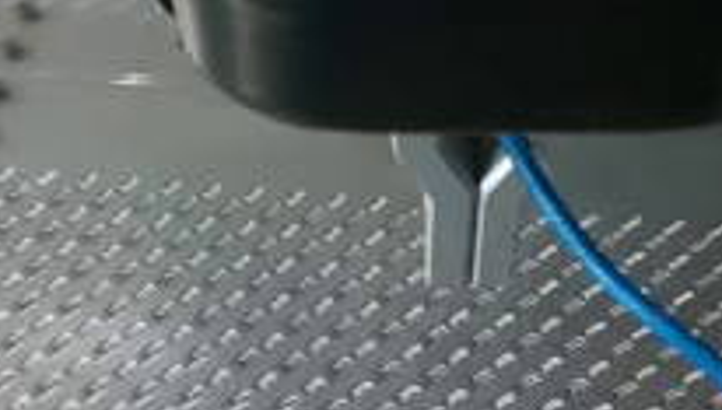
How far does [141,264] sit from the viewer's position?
0.486m

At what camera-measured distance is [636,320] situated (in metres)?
0.465

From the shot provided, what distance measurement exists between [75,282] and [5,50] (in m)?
0.158

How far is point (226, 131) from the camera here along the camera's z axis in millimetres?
535

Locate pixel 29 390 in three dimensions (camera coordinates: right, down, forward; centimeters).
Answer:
(-13.8, 7.7, 44.6)

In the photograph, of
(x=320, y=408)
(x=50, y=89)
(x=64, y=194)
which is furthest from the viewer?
(x=50, y=89)

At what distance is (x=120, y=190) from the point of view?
1.685 ft

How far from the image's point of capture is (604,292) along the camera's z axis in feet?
1.557

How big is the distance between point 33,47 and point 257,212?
0.545ft

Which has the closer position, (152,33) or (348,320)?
(348,320)

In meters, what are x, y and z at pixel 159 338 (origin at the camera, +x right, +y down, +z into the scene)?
(-0.087, 0.058, 0.461)

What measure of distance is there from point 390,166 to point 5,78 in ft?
0.677

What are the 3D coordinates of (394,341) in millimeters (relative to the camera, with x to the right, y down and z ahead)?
(14, 59, 460)

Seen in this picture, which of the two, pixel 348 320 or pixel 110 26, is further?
pixel 110 26

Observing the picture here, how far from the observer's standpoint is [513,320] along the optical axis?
0.465 meters

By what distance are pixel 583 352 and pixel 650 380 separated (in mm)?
30

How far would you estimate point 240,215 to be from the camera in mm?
502

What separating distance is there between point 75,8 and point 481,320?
29.0 centimetres

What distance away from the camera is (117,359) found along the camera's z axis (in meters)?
0.455

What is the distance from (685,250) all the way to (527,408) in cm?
11.4

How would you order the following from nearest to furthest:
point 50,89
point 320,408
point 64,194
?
point 320,408 → point 64,194 → point 50,89

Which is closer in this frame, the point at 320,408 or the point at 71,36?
the point at 320,408

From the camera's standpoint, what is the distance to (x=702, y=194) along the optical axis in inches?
20.05
